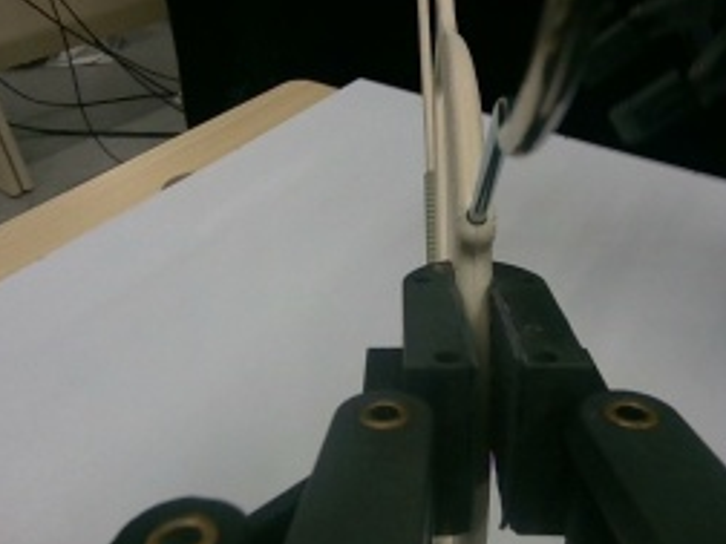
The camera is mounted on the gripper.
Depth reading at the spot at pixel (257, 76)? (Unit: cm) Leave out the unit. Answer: 146.5
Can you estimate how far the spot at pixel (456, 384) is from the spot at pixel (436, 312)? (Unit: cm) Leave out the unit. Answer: 1.7
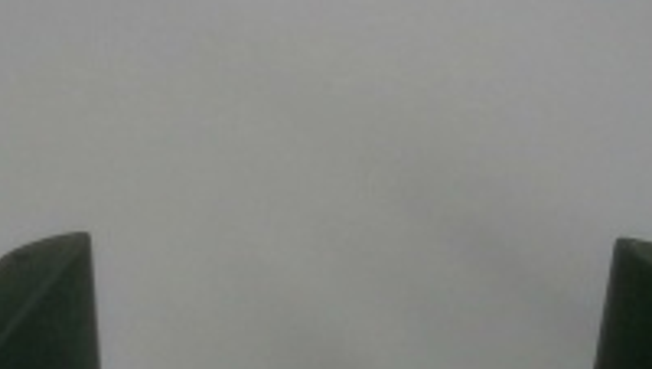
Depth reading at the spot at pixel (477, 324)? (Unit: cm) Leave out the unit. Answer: 20.5
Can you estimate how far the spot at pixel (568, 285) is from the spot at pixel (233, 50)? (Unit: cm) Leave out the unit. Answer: 14.1
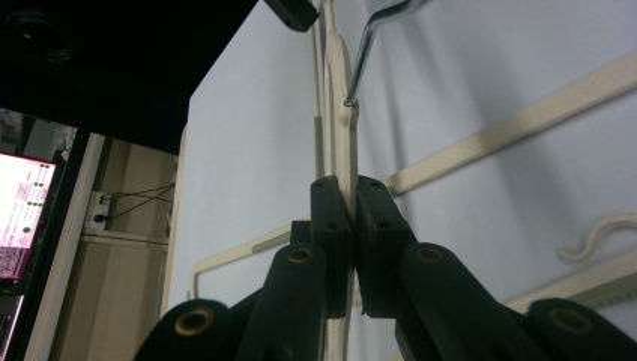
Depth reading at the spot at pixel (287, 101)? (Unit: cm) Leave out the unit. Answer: 30.5
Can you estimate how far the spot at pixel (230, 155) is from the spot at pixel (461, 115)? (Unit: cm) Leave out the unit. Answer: 27.6
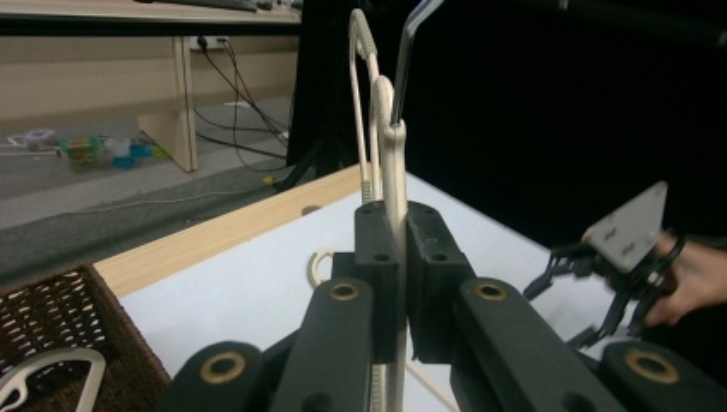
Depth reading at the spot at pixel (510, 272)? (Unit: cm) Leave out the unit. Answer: 59.8
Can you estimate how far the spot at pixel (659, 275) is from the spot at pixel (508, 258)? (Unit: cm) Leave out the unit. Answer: 26.7
